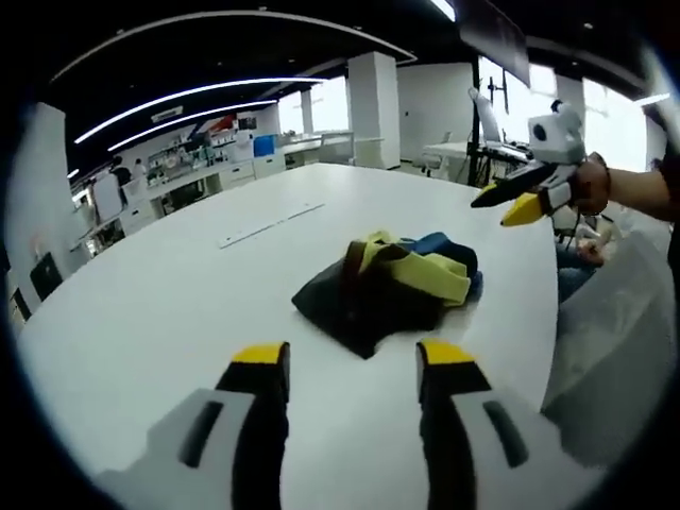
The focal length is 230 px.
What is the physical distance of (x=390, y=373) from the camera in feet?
0.619

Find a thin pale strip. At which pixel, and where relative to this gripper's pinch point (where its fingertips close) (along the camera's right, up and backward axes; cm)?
(272,222), offset (-18.4, 11.8, -39.4)

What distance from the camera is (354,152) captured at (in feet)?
8.707

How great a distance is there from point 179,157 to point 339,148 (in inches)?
168.25

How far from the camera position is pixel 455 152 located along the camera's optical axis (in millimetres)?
1933

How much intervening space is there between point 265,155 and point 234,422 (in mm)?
2707

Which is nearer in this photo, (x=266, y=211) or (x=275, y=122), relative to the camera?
(x=266, y=211)

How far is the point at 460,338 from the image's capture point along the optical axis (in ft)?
0.693

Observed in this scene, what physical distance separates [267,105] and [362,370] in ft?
26.425

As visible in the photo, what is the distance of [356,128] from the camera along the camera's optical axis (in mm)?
4331

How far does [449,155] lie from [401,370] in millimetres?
2342

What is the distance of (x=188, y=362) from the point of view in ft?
0.632

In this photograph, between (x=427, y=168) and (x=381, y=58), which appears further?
(x=381, y=58)

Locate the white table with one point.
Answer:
(159, 308)

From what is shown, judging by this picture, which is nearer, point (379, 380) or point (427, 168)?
point (379, 380)

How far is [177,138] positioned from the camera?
4245 mm

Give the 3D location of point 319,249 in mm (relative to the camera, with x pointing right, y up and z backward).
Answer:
(-55, 3, -399)

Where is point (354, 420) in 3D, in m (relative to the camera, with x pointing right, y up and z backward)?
(0.004, -0.143, -0.150)

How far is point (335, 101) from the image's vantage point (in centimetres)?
501.0
